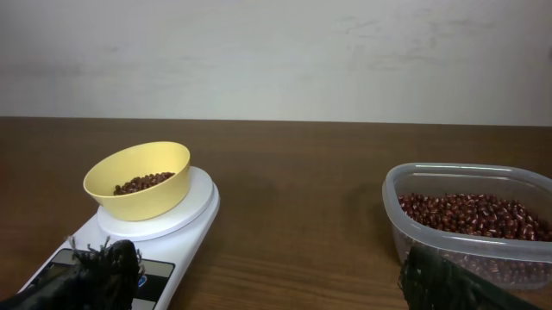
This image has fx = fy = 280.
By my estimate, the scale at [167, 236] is 31 cm from the camera.
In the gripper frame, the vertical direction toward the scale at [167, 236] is down.
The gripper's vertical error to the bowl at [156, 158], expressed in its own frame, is 9 cm down.
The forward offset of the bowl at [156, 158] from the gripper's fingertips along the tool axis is 27 cm.
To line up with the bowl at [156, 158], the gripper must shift left.
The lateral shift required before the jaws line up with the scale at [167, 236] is 12 cm to the left.
